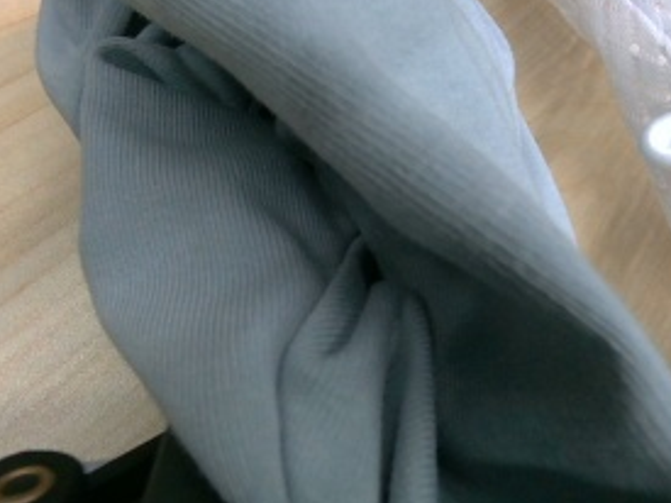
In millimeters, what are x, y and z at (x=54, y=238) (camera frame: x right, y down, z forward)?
(-61, -3, 115)

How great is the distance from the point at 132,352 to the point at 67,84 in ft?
0.178

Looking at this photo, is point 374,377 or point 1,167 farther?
point 1,167

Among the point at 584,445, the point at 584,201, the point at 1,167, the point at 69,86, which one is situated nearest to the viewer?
the point at 584,445

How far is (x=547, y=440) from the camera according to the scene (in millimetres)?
64

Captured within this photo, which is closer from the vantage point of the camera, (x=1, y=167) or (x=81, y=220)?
(x=81, y=220)

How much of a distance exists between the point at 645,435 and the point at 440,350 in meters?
0.027

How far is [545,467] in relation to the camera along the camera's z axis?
64mm

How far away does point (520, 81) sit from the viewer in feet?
0.509

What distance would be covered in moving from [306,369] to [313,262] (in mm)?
17

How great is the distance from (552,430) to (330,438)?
0.089 ft

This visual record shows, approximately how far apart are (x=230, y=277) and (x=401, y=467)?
3.3cm

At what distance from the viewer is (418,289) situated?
77mm

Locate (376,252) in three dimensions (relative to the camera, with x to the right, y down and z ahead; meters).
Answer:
(0.006, 0.000, 0.082)

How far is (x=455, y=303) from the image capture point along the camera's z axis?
0.234 feet

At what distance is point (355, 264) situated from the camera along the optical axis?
0.263 feet

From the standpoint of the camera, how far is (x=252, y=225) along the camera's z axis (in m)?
0.076

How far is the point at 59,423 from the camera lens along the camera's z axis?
0.102 m

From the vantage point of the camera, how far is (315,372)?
67 mm

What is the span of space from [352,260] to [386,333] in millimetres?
12

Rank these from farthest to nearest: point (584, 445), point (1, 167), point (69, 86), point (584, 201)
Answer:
1. point (584, 201)
2. point (1, 167)
3. point (69, 86)
4. point (584, 445)

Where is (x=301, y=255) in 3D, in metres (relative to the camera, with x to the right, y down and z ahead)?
(-0.005, 0.001, 0.077)

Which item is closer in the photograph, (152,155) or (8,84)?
(152,155)
